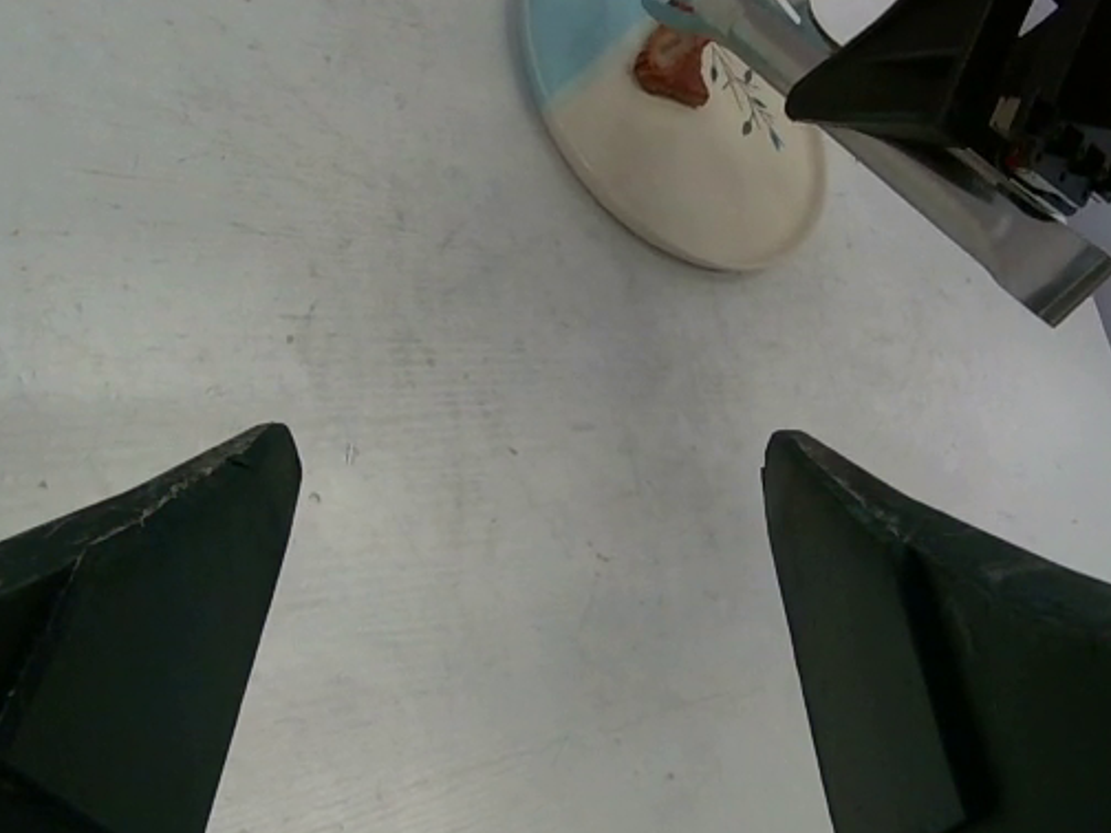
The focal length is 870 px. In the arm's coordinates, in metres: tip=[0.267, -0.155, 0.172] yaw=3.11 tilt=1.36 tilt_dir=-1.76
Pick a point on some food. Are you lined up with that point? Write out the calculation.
Food: at (669, 60)
Going straight down, the gripper lands at: (240, 576)
Gap right in the image ≈ 0.165 m
Gap up in the image ≈ 0.272 m
Image right, in the arm's axes = (cos(yaw), sin(yaw)) = (cos(3.11), sin(3.11)) = (-1.000, 0.032)
Image up, in the arm's axes = (-sin(yaw), cos(yaw)) = (-0.032, -1.000)
Move = gap right * image right + gap up * image up = 0.165 * (-1.000, 0.032) + 0.272 * (-0.032, -1.000) = (-0.174, -0.267) m
New position = tip + move = (0.267, -0.155) + (-0.174, -0.267) = (0.093, -0.422) m
Distance to move = sqrt((-0.174)^2 + (-0.267)^2) = 0.319 m
Lined up (within 0.02 m)? 0.319 >= 0.02, so no
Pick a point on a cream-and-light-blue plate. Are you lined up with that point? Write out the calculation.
Cream-and-light-blue plate: at (717, 181)
Going straight down, the gripper lands at: (240, 576)
Gap right in the image ≈ 0.206 m
Gap up in the image ≈ 0.221 m
Image right, in the arm's axes = (cos(yaw), sin(yaw)) = (cos(3.11), sin(3.11)) = (-1.000, 0.032)
Image up, in the arm's axes = (-sin(yaw), cos(yaw)) = (-0.032, -1.000)
Move = gap right * image right + gap up * image up = 0.206 * (-1.000, 0.032) + 0.221 * (-0.032, -1.000) = (-0.213, -0.214) m
New position = tip + move = (0.267, -0.155) + (-0.213, -0.214) = (0.054, -0.369) m
Distance to move = sqrt((-0.213)^2 + (-0.214)^2) = 0.302 m
Lined up (within 0.02 m)? 0.302 >= 0.02, so no
